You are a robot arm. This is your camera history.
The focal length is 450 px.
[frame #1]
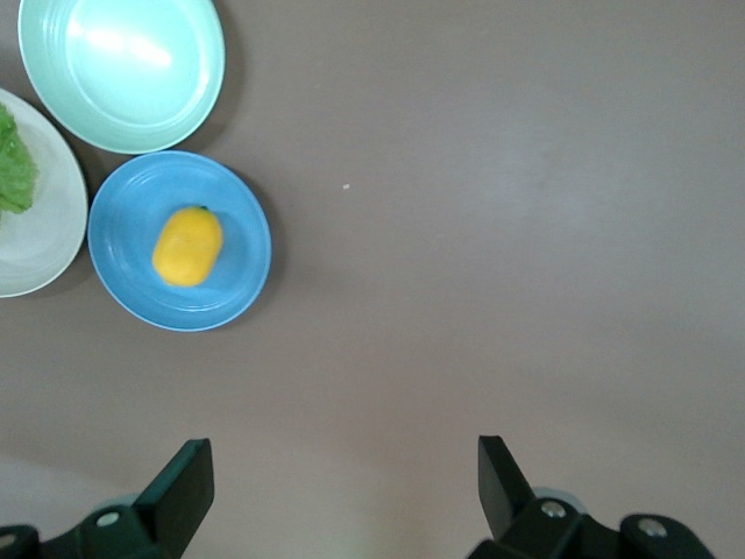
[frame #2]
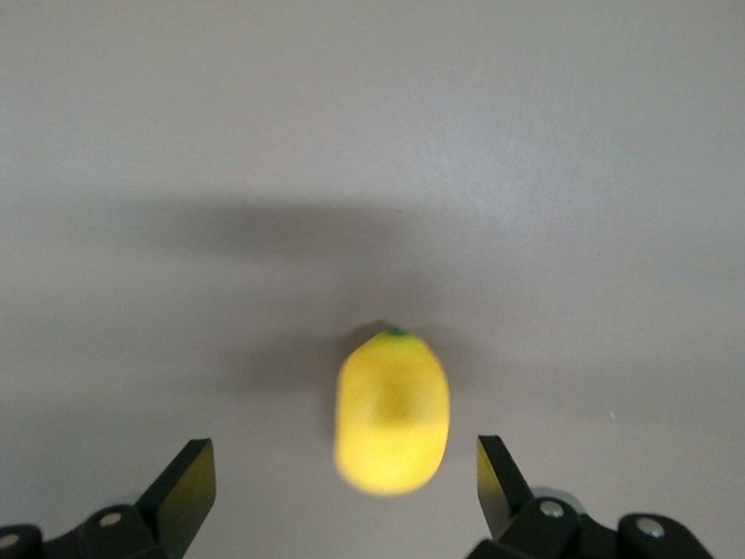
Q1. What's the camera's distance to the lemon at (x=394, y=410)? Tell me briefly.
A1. Around 204 mm.

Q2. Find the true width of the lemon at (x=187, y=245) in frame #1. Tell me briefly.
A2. Probably around 56 mm.

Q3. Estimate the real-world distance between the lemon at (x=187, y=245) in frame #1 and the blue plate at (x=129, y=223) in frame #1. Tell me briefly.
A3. approx 95 mm

